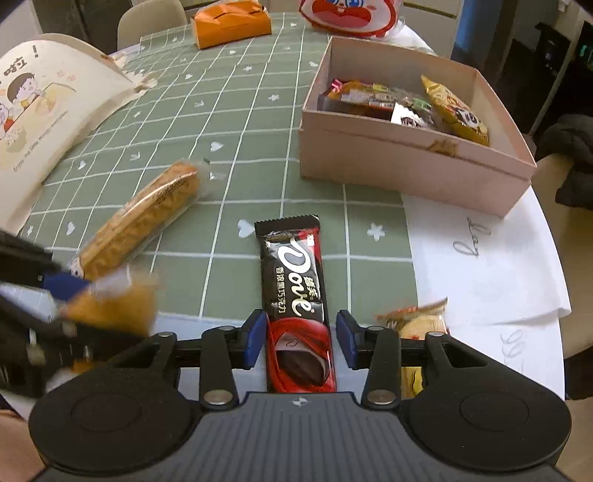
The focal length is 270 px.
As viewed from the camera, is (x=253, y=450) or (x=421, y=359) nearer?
(x=253, y=450)

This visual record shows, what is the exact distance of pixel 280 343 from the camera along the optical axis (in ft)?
0.49

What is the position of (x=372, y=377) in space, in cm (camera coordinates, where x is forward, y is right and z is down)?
(6.3, 1.8, 3.2)

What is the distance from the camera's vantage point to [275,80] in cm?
32.6

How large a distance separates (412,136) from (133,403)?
20.6 cm

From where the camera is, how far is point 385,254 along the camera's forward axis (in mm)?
194

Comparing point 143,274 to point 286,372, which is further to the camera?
point 143,274

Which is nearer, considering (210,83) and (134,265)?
(134,265)

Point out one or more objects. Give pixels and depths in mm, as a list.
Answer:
- tablecloth (222, 111): 293 mm
- pink box (407, 167): 195 mm
- chocolate bar (294, 296): 164 mm

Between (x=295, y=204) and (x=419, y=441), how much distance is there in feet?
0.63

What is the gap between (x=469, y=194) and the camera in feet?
0.65

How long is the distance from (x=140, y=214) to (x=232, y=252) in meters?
0.08

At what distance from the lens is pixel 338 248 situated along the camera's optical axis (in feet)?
0.64

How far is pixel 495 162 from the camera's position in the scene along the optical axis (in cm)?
16.6

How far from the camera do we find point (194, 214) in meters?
0.22

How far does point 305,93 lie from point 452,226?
231 millimetres

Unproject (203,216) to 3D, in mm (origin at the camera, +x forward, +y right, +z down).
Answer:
(215, -79, -27)

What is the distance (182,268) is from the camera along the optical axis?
194 millimetres
